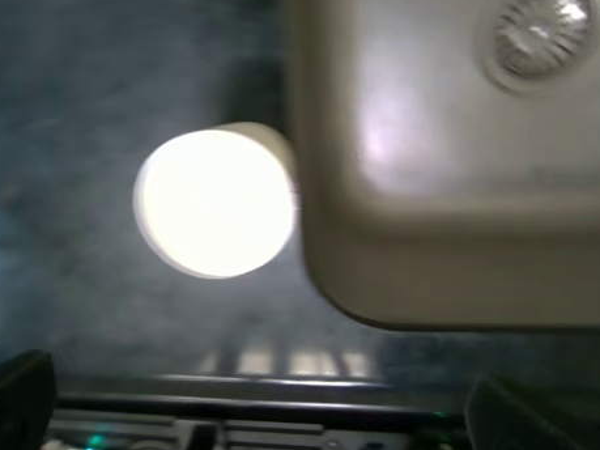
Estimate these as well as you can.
- Tell me how far into the scene point (428, 28) sits, measured from the camera.
A. 247 mm
B. 149 mm
C. 90 mm
D. 410 mm
- D
- Which is closest to the camera between point (344, 121) and point (266, 56)?
A. point (344, 121)
B. point (266, 56)
- B
- Depth check: which is nearer the camera, point (267, 376) or point (458, 217)?
A. point (458, 217)
B. point (267, 376)
- B
- For this image, determine the depth of point (360, 226).
A. 1051 mm
B. 473 mm
C. 705 mm
D. 317 mm
- B
- More than 700 mm between the camera and point (399, 202)?
A. Yes
B. No
- B
- Work out how far point (344, 121) is from point (428, 28).
A. 226 mm
B. 111 mm
- B
